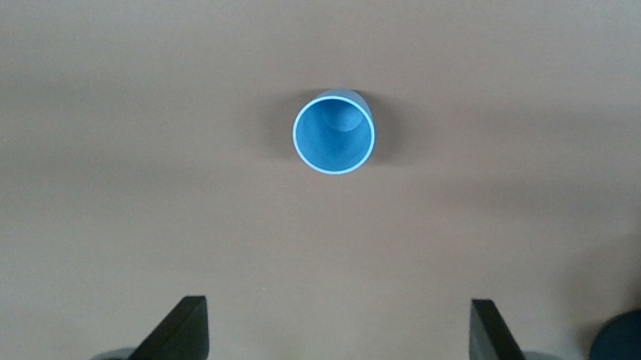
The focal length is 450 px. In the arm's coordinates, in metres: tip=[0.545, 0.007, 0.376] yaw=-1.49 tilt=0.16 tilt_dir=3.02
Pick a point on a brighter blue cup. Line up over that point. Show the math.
Brighter blue cup: pixel (335, 127)
Where the gripper would land: (370, 109)
Gap right in the picture: about -0.042 m
Gap up in the picture: about -0.020 m
Picture right, in the arm's axes = (cos(yaw), sin(yaw)) = (cos(-1.49), sin(-1.49)) = (0.081, -0.997)
Picture up, in the arm's axes = (-sin(yaw), cos(yaw)) = (0.997, 0.081)
Move = gap right * picture right + gap up * picture up = -0.042 * (0.081, -0.997) + (-0.020) * (0.997, 0.081) = (-0.023, 0.040) m
Target = tip + move = (0.545, 0.007) + (-0.023, 0.040) = (0.522, 0.047) m
Distance to move = sqrt((-0.023)^2 + 0.040^2) = 0.046 m
Lined up before the move (within 0.02 m)? 0.046 >= 0.02, so no
